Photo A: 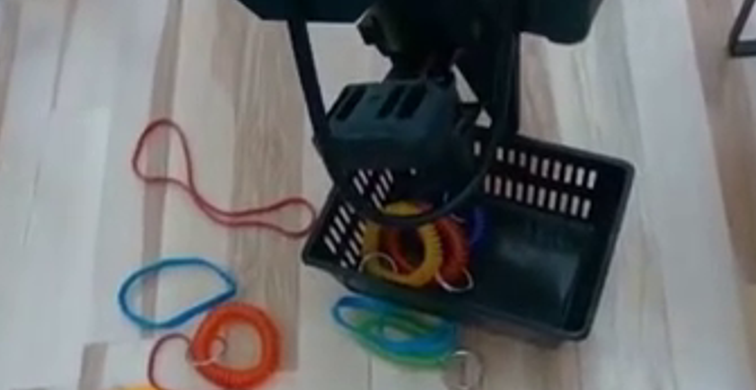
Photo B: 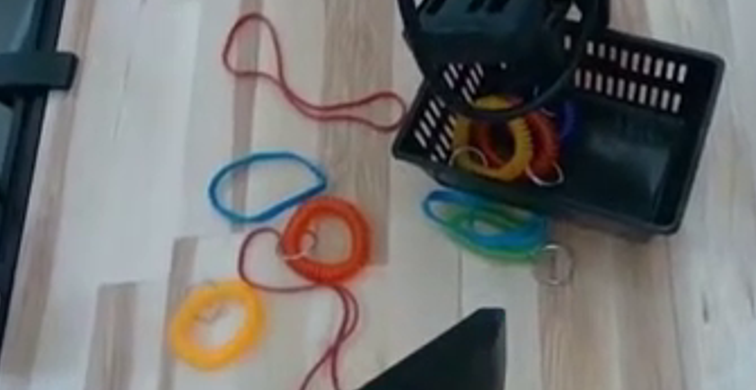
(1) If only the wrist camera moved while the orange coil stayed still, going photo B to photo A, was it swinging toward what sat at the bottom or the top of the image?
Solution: the top
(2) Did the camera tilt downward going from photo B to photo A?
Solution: no
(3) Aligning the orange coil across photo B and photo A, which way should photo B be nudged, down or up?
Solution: down
